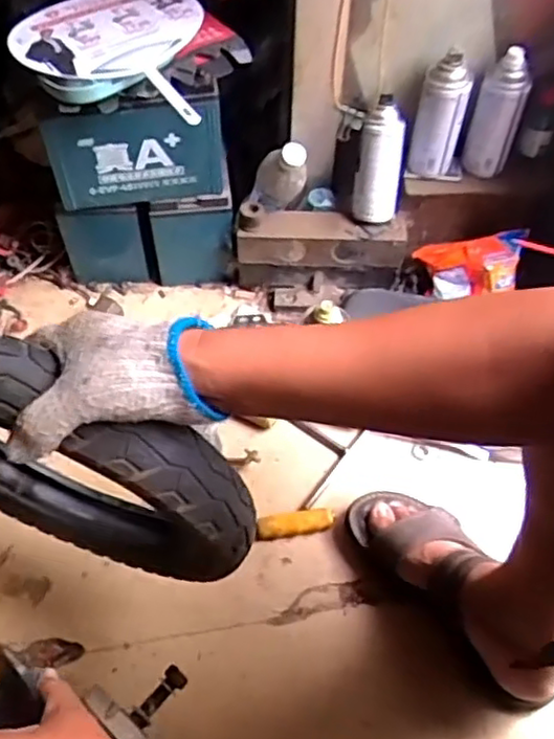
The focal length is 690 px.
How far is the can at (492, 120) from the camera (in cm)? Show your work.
Endpoints: (520, 45), (476, 177)
Real size: about 18.6 cm
Size in pixels = sqrt((520 - 476)^2 + (177 - 45)^2) = 139 px
Depth = focal length * real size / size in pixels = 690 * 18.6 / 139 = 92.3 cm
